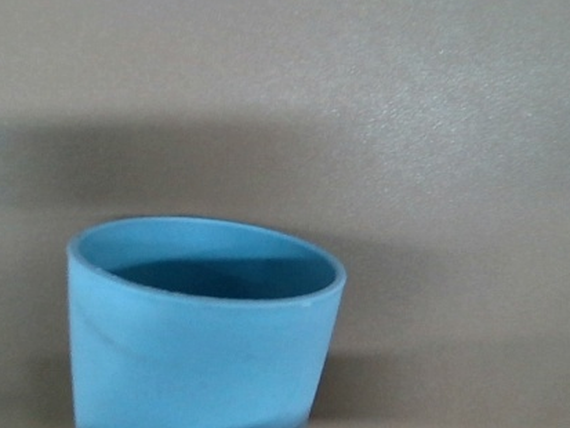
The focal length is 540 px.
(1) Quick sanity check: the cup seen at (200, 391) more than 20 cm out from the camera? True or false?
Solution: false
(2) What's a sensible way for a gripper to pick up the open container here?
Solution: Pinch its rim gently
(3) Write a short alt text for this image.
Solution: Blue cup against a plain grey-brown surface
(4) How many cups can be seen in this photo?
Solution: There is one cup.
